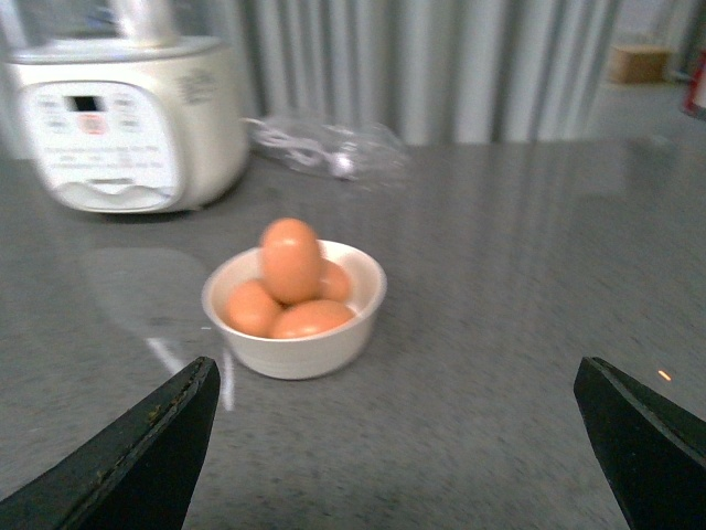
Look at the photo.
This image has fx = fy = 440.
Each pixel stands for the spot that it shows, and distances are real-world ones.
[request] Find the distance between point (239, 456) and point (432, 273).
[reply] about 23 centimetres
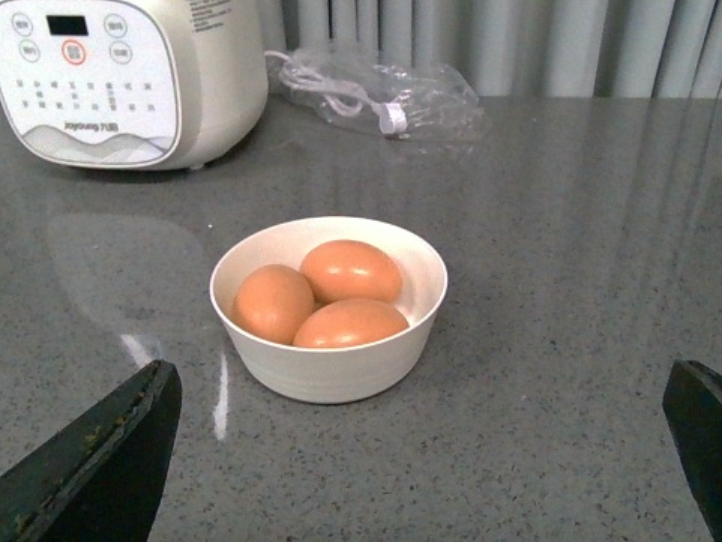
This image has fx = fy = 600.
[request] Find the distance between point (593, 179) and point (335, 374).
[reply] about 35 centimetres
